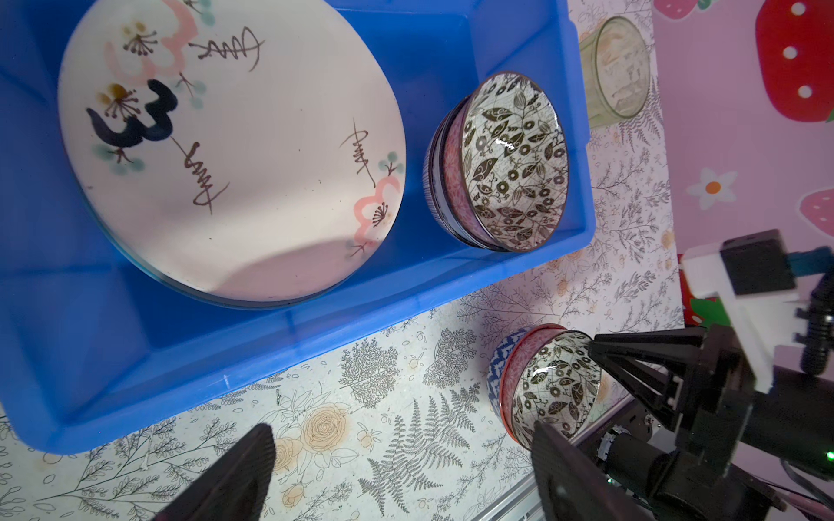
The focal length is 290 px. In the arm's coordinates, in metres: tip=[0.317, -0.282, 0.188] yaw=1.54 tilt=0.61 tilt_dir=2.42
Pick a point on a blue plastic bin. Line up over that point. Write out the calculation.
Blue plastic bin: pixel (135, 343)
Spot straight below the gripper: (319, 332)
Gap right in the picture ≈ -0.119 m
Gap up in the picture ≈ 0.006 m, after correcting for the viewing angle (in raw pixels, the point is below the landing spot)
Picture right, in the arm's axes = (cos(yaw), sin(yaw)) = (cos(1.54), sin(1.54)) = (0.031, 1.000)
Picture up, in the arm's axes = (-sin(yaw), cos(yaw)) = (-1.000, 0.031)
Move = gap right × picture right + gap up × picture up = -0.119 × (0.031, 1.000) + 0.006 × (-1.000, 0.031) = (-0.010, -0.119) m
New position = tip + move = (0.317, -0.282) + (-0.010, -0.119) = (0.307, -0.401) m
Length of the move = √((-0.010)² + (-0.119)²) = 0.119 m
Lined up already (within 0.02 m)? 0.119 ≥ 0.02, so no
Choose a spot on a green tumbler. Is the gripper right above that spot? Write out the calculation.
Green tumbler: pixel (616, 67)
Spot straight below the gripper: (319, 332)
Gap right in the picture ≈ 0.249 m
Gap up in the picture ≈ 0.225 m
Picture right, in the arm's axes = (cos(yaw), sin(yaw)) = (cos(1.54), sin(1.54)) = (0.031, 1.000)
Picture up, in the arm's axes = (-sin(yaw), cos(yaw)) = (-1.000, 0.031)
Move = gap right × picture right + gap up × picture up = 0.249 × (0.031, 1.000) + 0.225 × (-1.000, 0.031) = (-0.217, 0.256) m
New position = tip + move = (0.317, -0.282) + (-0.217, 0.256) = (0.100, -0.026) m
Length of the move = √((-0.217)² + 0.256²) = 0.336 m
Lined up (within 0.02 m)? 0.336 ≥ 0.02, so no
